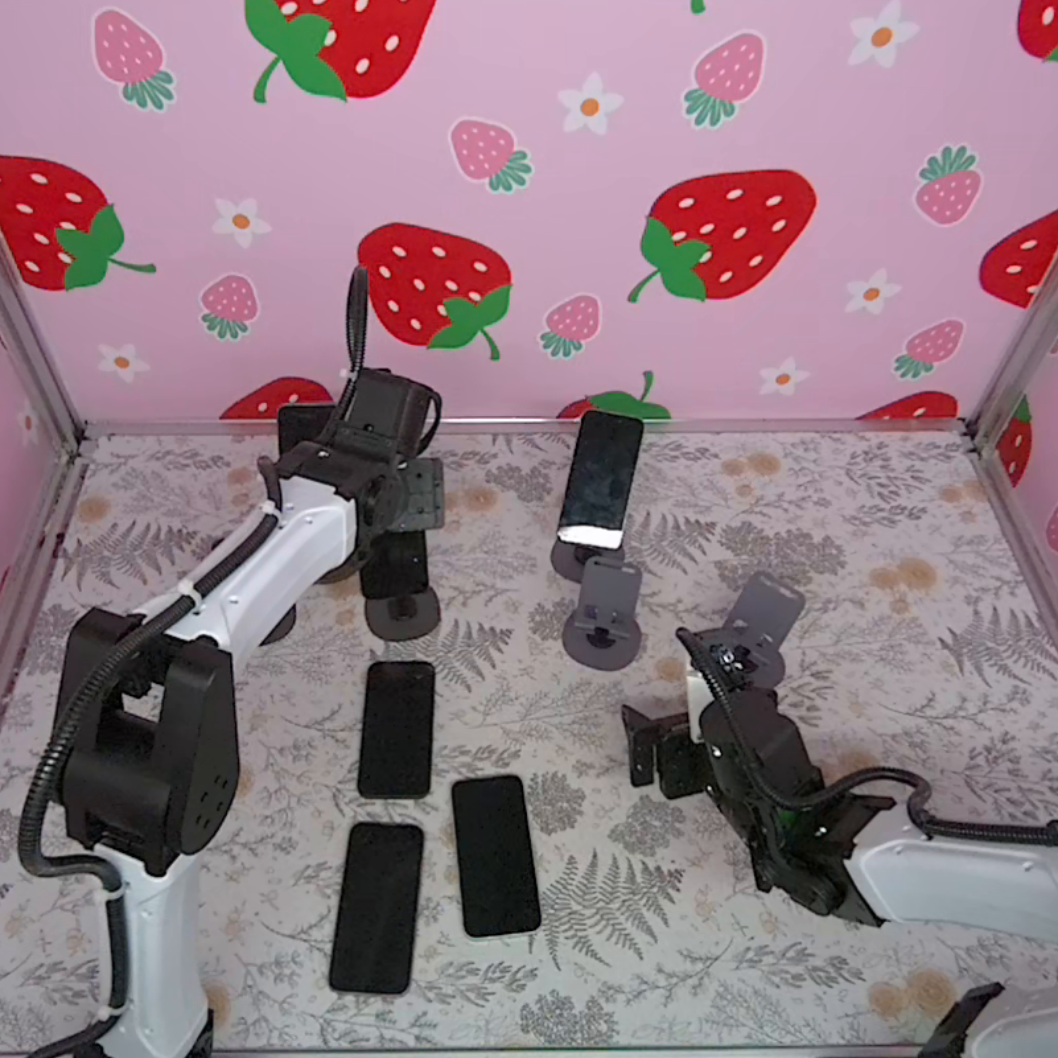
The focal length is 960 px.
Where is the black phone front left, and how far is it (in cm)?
(399, 707), 98.2 cm
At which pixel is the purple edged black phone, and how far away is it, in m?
(381, 904), 0.863 m
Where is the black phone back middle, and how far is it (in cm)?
(303, 424), 100.6 cm
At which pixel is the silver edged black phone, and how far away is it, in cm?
(498, 889), 87.5 cm
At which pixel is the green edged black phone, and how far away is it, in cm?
(597, 503), 103.7 cm
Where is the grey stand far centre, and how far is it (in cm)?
(572, 558), 111.0 cm
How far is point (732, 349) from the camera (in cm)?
117.8
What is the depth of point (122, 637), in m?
0.532
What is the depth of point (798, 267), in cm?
110.0
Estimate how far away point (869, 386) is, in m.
1.229
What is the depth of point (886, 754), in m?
0.951
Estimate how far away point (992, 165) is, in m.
1.005
